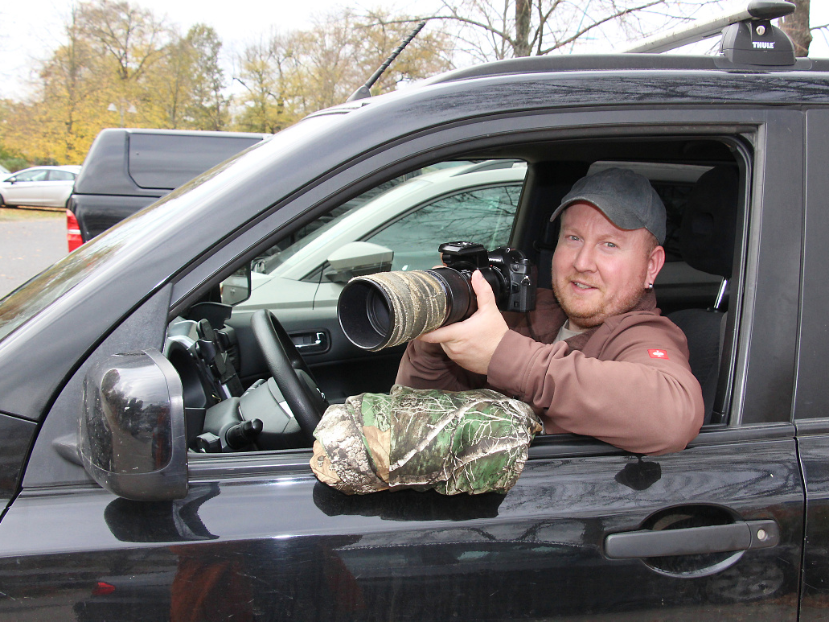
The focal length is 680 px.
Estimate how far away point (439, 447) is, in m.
1.037
